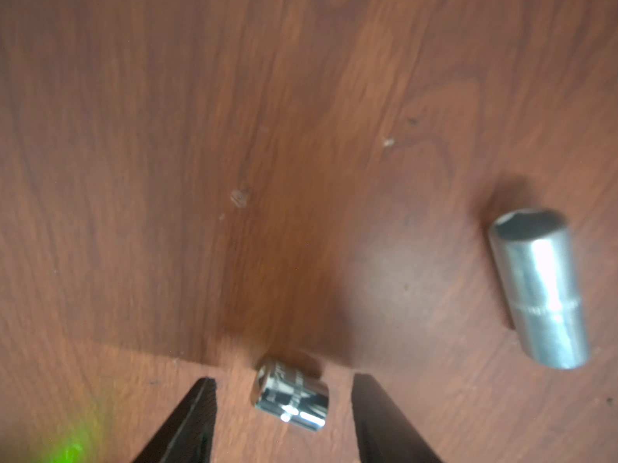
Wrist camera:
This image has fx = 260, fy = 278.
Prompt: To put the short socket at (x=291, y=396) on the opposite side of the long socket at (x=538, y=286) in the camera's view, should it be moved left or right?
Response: Right.

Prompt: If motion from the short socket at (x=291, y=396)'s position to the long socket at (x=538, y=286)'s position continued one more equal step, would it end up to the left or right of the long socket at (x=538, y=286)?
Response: Right.

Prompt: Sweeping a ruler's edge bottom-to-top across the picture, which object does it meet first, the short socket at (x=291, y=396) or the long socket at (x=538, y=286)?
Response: The short socket.

